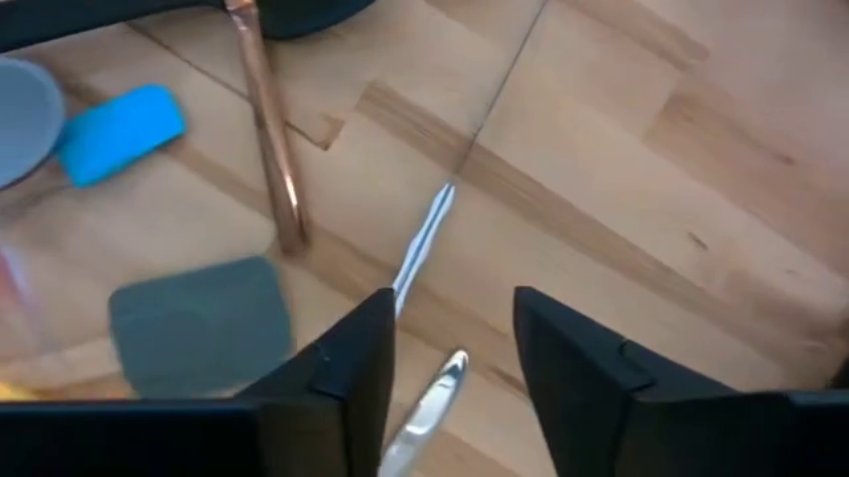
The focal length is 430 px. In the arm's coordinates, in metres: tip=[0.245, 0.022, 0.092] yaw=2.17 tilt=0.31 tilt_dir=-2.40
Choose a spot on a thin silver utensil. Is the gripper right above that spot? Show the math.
Thin silver utensil: pixel (422, 252)
Where the gripper would land: (453, 263)
Error right in the image ~ -0.015 m
Error up in the image ~ 0.006 m
Image right, in the arm's axes = (cos(yaw), sin(yaw)) = (cos(2.17), sin(2.17)) = (-0.564, 0.826)
Image up, in the arm's axes = (-sin(yaw), cos(yaw)) = (-0.826, -0.564)
Move = error right * image right + error up * image up = -0.015 * (-0.564, 0.826) + 0.006 * (-0.826, -0.564) = (0.004, -0.016) m
Target = tip + move = (0.245, 0.022) + (0.004, -0.016) = (0.249, 0.006) m
Length of the move = sqrt(0.004**2 + (-0.016)**2) = 0.016 m
Lined up (within 0.02 m)? 0.016 < 0.02, so yes
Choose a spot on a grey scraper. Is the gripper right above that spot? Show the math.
Grey scraper: pixel (199, 325)
Where the gripper would land: (453, 263)
Error right in the image ~ -0.122 m
Error up in the image ~ -0.030 m
Image right, in the arm's axes = (cos(yaw), sin(yaw)) = (cos(2.17), sin(2.17)) = (-0.564, 0.826)
Image up, in the arm's axes = (-sin(yaw), cos(yaw)) = (-0.826, -0.564)
Move = error right * image right + error up * image up = -0.122 * (-0.564, 0.826) + (-0.030) * (-0.826, -0.564) = (0.094, -0.084) m
Target = tip + move = (0.245, 0.022) + (0.094, -0.084) = (0.339, -0.062) m
Length of the move = sqrt(0.094**2 + (-0.084)**2) = 0.126 m
Lined up (within 0.02 m)? 0.126 >= 0.02, so no
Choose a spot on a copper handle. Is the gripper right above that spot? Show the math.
Copper handle: pixel (265, 146)
Where the gripper would land: (453, 263)
Error right in the image ~ -0.092 m
Error up in the image ~ 0.057 m
Image right, in the arm's axes = (cos(yaw), sin(yaw)) = (cos(2.17), sin(2.17)) = (-0.564, 0.826)
Image up, in the arm's axes = (-sin(yaw), cos(yaw)) = (-0.826, -0.564)
Move = error right * image right + error up * image up = -0.092 * (-0.564, 0.826) + 0.057 * (-0.826, -0.564) = (0.005, -0.108) m
Target = tip + move = (0.245, 0.022) + (0.005, -0.108) = (0.250, -0.086) m
Length of the move = sqrt(0.005**2 + (-0.108)**2) = 0.108 m
Lined up (within 0.02 m)? 0.108 >= 0.02, so no
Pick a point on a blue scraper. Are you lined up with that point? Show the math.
Blue scraper: pixel (120, 133)
Where the gripper would land: (453, 263)
Error right in the image ~ -0.162 m
Error up in the image ~ 0.063 m
Image right, in the arm's axes = (cos(yaw), sin(yaw)) = (cos(2.17), sin(2.17)) = (-0.564, 0.826)
Image up, in the arm's axes = (-sin(yaw), cos(yaw)) = (-0.826, -0.564)
Move = error right * image right + error up * image up = -0.162 * (-0.564, 0.826) + 0.063 * (-0.826, -0.564) = (0.039, -0.169) m
Target = tip + move = (0.245, 0.022) + (0.039, -0.169) = (0.284, -0.147) m
Length of the move = sqrt(0.039**2 + (-0.169)**2) = 0.173 m
Lined up (within 0.02 m)? 0.173 >= 0.02, so no
